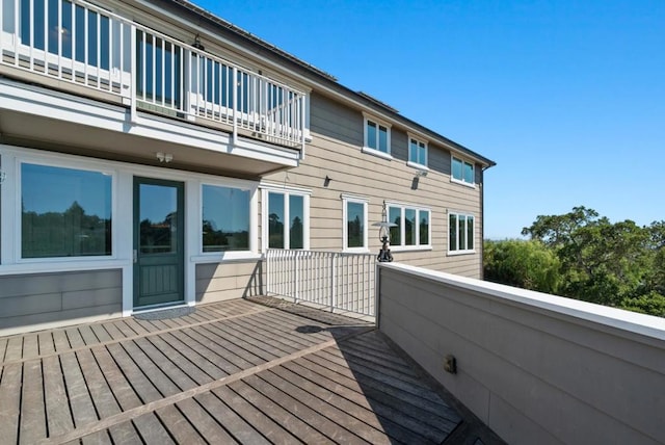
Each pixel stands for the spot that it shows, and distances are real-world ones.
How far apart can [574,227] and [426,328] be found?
2248 cm

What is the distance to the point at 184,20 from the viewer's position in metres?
4.60

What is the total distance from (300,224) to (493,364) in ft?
16.7

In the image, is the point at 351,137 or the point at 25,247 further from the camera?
the point at 351,137

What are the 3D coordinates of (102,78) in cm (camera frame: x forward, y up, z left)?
(414, 199, 319)

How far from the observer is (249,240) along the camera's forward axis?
19.2 feet

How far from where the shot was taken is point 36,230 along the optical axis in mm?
3902

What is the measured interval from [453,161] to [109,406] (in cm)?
1238

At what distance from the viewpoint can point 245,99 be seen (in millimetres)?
5668

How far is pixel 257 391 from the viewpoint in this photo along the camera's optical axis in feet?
8.16

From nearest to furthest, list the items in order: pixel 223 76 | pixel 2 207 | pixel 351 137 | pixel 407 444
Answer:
pixel 407 444 < pixel 2 207 < pixel 223 76 < pixel 351 137

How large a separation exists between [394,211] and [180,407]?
779cm

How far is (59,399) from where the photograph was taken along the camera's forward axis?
2340 mm

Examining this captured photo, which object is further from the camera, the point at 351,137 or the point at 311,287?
the point at 351,137

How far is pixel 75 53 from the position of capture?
4.04 m

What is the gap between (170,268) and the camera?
507cm

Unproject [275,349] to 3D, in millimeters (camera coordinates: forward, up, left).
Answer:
(3395, -1445, 643)

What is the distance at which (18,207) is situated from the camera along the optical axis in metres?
3.76

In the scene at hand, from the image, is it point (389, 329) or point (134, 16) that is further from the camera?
point (134, 16)

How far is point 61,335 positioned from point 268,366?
2886mm

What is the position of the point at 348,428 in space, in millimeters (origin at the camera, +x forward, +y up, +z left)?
(2000, -1379, -108)

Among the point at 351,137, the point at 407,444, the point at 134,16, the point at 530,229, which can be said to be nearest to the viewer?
the point at 407,444

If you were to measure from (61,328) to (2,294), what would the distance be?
0.76m
